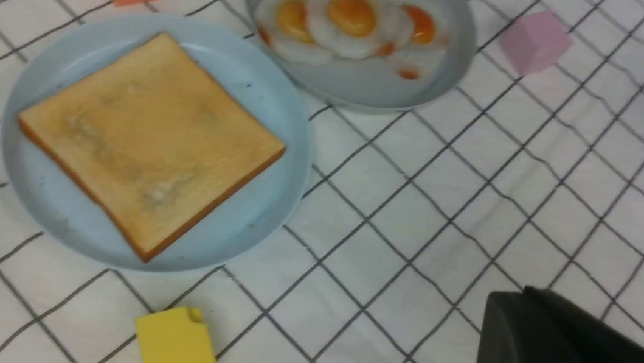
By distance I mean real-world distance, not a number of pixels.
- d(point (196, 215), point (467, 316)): 0.186 m
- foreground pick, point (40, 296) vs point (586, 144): Point (40, 296)
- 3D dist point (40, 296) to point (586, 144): 0.410 m
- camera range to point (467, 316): 0.360 m
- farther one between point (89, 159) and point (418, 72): Point (418, 72)
